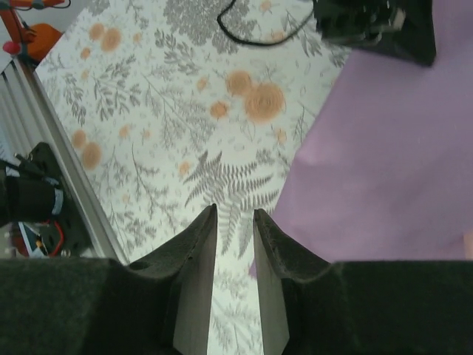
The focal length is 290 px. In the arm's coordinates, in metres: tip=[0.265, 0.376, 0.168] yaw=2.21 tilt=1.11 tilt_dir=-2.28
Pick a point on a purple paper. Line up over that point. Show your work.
Purple paper: at (378, 188)
Spot straight below the gripper: (298, 223)
Gap right in the image ≈ 0.075 m
Gap up in the image ≈ 0.030 m
Image right, in the arm's axes = (cos(yaw), sin(yaw)) = (cos(2.21), sin(2.21)) = (-0.597, 0.803)
Image up, in the arm's axes = (-sin(yaw), cos(yaw)) = (-0.803, -0.597)
Move = gap right × image right + gap up × image up = 0.075 × (-0.597, 0.803) + 0.030 × (-0.803, -0.597) = (-0.069, 0.042) m
Goal = tip + move = (0.265, 0.376) + (-0.069, 0.042) = (0.196, 0.418) m
Distance to move = √((-0.069)² + 0.042²) = 0.081 m
Lined up to begin with (within 0.02 m)? 0.081 ≥ 0.02, so no
